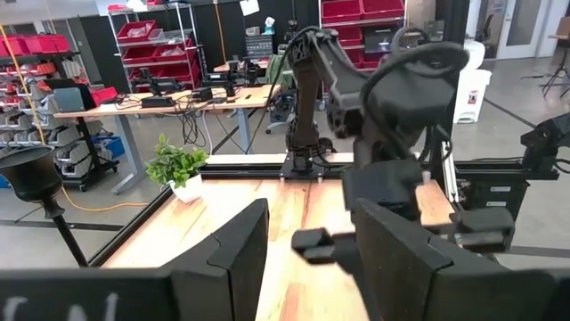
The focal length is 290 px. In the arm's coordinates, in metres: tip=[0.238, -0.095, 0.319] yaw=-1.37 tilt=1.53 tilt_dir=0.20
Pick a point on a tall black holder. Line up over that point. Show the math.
Tall black holder: at (28, 170)
Going straight down, the gripper lands: below the picture
Gap right in the picture ≈ -0.168 m
Gap up in the picture ≈ 0.066 m
Picture right, in the arm's axes = (cos(yaw), sin(yaw)) = (cos(-1.37), sin(-1.37)) = (0.199, -0.980)
Picture up, in the arm's axes = (-sin(yaw), cos(yaw)) = (0.980, 0.199)
Move = gap right · picture right + gap up · picture up = -0.168 · (0.199, -0.980) + 0.066 · (0.980, 0.199) = (0.031, 0.178) m
Goal = tip + move = (0.238, -0.095) + (0.031, 0.178) = (0.269, 0.083) m
Distance to move = √(0.031² + 0.178²) = 0.181 m
Already lined up (within 0.02 m)? 0.181 ≥ 0.02, so no
